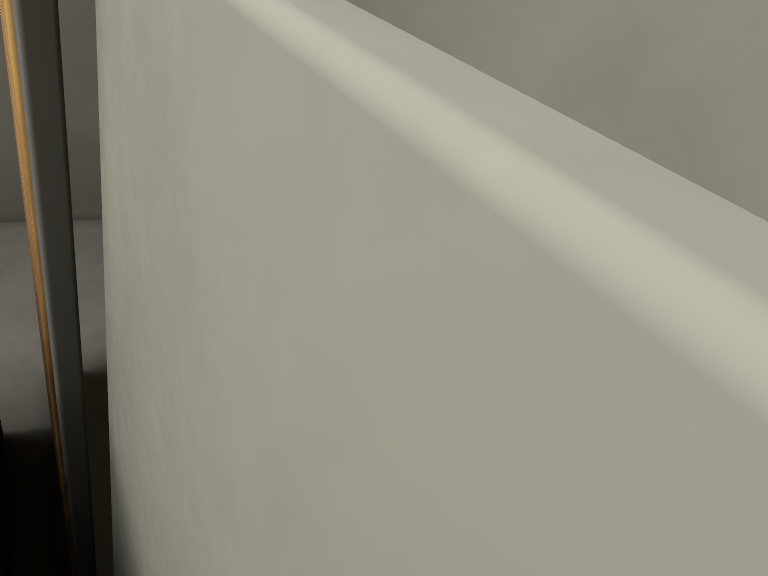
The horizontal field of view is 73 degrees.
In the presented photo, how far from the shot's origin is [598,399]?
79 millimetres

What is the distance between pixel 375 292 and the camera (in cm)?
12.7

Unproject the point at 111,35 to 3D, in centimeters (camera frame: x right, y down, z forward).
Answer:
(-20.2, -18.7, 38.2)

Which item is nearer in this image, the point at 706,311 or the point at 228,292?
the point at 706,311

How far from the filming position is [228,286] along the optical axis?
0.22 m

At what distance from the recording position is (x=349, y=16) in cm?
17.7

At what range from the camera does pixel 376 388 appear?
0.13 metres

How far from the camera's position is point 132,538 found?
624 mm

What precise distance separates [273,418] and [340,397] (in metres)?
0.06

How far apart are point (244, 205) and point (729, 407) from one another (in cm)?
16.8

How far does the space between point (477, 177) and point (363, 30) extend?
0.09 metres

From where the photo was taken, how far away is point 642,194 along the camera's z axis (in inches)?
3.62

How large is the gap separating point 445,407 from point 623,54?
85.2cm

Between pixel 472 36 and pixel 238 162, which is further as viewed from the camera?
pixel 472 36

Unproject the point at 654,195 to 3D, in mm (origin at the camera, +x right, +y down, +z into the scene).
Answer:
(49, -17, 94)

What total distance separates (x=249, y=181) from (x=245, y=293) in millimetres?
44

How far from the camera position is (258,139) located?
177 millimetres

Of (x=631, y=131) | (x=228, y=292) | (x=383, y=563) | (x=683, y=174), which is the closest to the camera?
(x=383, y=563)

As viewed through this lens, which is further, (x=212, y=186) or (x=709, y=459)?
(x=212, y=186)

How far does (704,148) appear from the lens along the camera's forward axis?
707 millimetres

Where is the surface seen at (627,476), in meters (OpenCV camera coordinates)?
(0.036, 0.028, 0.076)

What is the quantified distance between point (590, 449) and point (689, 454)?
0.60 inches

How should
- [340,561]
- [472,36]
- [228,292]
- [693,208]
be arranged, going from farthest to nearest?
1. [472,36]
2. [228,292]
3. [340,561]
4. [693,208]
